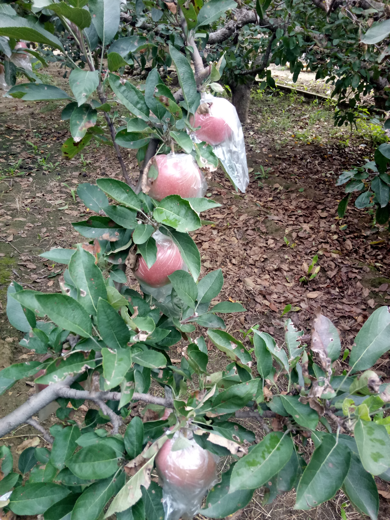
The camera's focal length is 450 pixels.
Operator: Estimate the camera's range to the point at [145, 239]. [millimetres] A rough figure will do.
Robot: 600 millimeters.
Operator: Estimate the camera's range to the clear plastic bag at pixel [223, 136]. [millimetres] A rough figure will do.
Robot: 765 millimeters.
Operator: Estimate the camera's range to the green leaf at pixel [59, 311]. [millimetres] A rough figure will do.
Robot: 491 millimeters.
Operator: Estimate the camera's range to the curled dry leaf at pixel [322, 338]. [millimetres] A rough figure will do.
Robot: 615 millimeters.
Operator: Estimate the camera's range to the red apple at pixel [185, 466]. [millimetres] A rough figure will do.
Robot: 583 millimeters.
